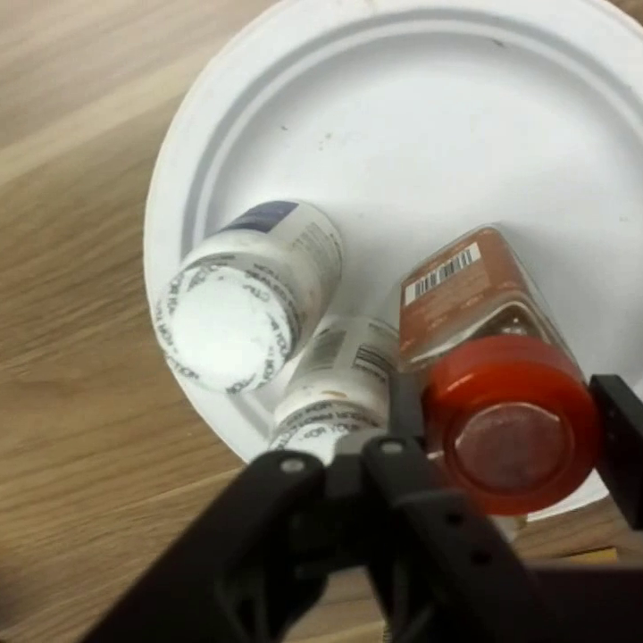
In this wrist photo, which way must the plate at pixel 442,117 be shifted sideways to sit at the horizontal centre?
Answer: Left.
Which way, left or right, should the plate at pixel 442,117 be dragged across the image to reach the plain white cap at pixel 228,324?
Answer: Left.
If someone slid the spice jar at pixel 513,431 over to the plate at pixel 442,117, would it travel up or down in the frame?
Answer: Up.
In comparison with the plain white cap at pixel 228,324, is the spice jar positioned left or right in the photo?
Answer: Right.
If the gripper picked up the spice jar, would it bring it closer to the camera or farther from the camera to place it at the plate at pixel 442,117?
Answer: Farther.
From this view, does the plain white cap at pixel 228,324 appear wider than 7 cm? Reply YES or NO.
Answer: NO.
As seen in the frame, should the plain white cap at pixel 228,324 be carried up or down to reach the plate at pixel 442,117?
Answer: Up.
